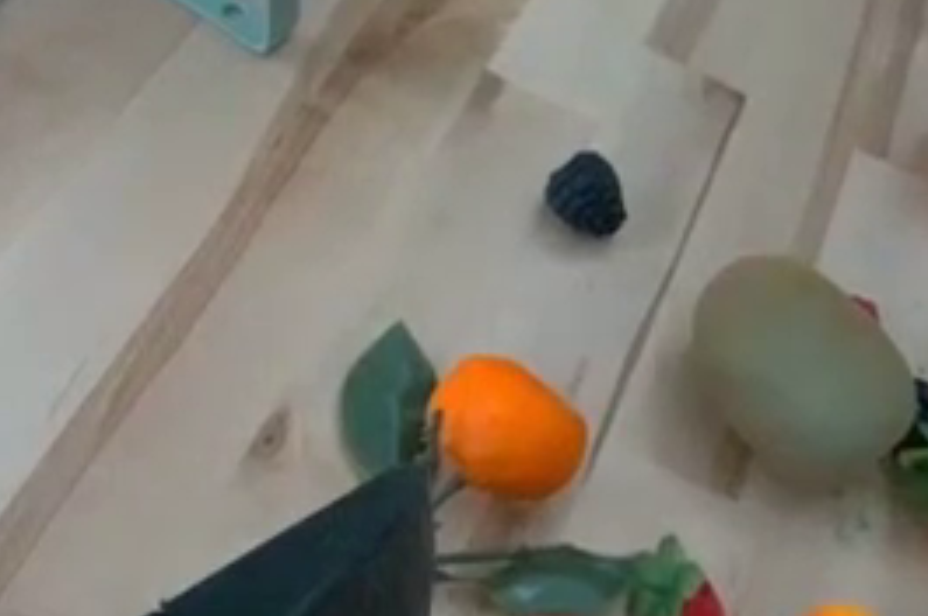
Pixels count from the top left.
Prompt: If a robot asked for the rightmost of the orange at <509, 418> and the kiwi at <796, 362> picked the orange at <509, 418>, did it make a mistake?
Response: yes

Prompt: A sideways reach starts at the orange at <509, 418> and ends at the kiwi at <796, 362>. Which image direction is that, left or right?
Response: right

